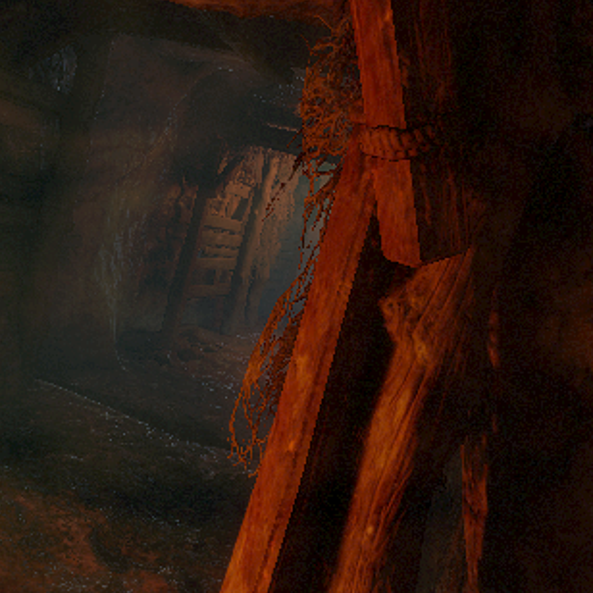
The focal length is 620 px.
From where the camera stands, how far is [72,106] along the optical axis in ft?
22.1

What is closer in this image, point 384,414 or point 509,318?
point 384,414

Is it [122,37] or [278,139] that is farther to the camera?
[278,139]

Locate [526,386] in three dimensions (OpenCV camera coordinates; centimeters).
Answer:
(79, 30, 212)

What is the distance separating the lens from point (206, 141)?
1040cm

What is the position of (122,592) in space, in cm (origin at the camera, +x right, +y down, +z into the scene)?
(-109, 184, 408)

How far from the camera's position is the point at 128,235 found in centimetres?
935

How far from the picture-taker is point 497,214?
62.4 inches

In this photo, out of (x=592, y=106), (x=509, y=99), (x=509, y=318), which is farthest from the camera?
(x=509, y=318)

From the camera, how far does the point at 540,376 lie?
2073mm

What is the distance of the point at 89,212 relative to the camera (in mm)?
8052

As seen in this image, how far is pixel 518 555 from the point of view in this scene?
2.22 metres

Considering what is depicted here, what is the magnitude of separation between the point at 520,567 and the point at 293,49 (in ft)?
16.1

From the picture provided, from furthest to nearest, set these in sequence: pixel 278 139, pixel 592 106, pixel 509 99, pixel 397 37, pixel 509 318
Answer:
pixel 278 139 → pixel 509 318 → pixel 592 106 → pixel 509 99 → pixel 397 37

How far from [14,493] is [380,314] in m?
4.24

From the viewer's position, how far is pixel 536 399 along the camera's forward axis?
2103mm

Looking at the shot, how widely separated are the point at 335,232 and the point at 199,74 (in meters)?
7.70

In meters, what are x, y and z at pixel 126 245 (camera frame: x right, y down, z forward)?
(-2.58, -0.81, 9.45)

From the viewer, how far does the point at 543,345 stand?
80.3 inches

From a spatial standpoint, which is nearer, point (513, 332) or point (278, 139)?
point (513, 332)

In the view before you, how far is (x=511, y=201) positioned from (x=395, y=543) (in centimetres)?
97

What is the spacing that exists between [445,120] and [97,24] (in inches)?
221

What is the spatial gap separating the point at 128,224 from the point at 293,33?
15.3 feet
